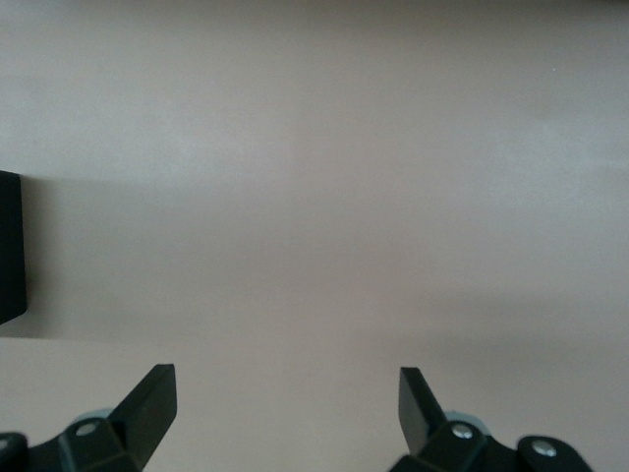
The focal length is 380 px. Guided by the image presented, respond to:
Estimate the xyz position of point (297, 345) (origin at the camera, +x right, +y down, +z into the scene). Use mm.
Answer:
(-30, 167, 586)

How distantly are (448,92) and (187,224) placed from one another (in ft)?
1.42

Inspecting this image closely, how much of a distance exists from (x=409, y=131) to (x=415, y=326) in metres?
0.29

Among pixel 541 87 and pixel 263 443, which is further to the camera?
pixel 263 443

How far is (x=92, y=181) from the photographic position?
0.58 metres

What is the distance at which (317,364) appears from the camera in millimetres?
587

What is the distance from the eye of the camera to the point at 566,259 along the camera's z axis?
0.56 metres

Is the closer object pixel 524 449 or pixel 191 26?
pixel 524 449

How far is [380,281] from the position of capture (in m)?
0.57

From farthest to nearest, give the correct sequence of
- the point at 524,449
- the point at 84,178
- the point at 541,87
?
the point at 84,178
the point at 541,87
the point at 524,449

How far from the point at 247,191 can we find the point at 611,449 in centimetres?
68.1

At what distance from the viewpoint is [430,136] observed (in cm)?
55.4

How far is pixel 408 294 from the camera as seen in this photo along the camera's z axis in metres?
0.57

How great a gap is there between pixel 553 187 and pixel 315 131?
0.36 m

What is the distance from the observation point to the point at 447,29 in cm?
54.1

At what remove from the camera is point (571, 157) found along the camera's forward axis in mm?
548

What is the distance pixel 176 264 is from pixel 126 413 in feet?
1.62

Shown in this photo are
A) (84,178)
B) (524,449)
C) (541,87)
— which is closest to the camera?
(524,449)

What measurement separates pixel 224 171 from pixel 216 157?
0.02m

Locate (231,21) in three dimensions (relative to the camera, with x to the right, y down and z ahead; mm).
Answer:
(-125, -317, 552)

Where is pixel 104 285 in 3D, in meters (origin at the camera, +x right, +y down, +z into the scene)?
(-0.333, 0.075, 0.592)

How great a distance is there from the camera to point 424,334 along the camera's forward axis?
1.893ft
